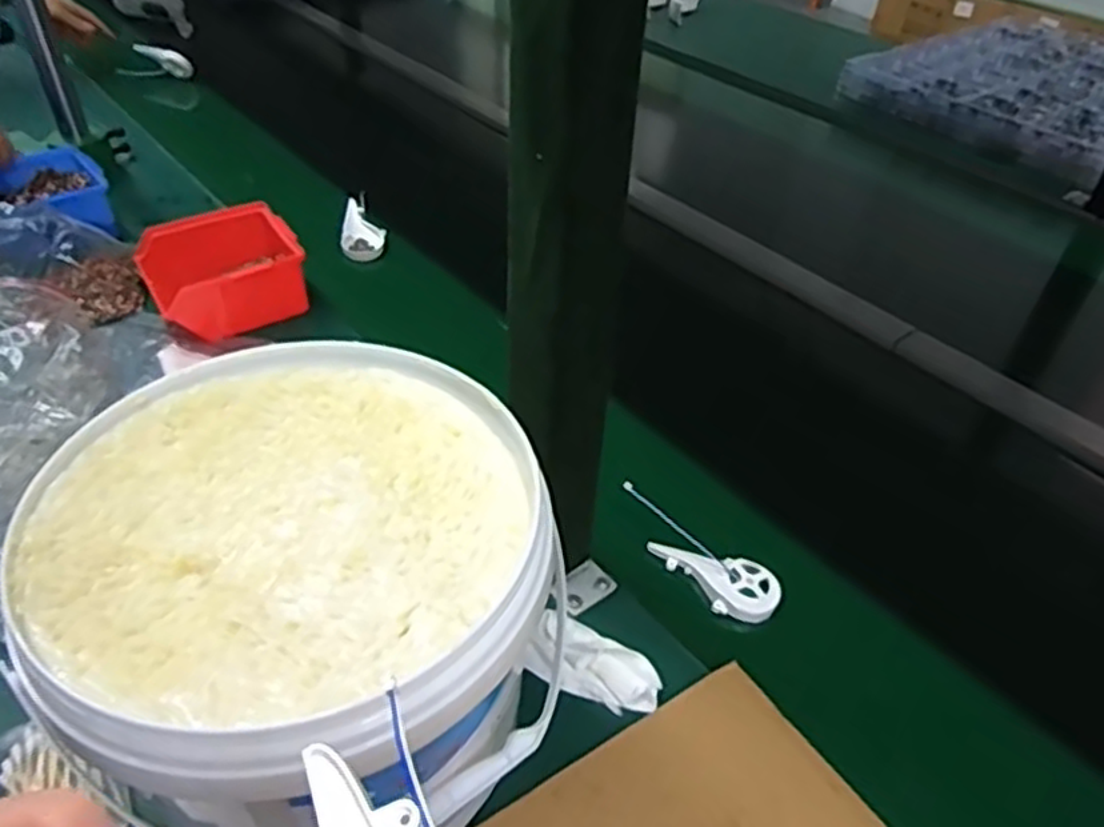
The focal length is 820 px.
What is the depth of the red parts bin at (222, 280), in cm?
79.0
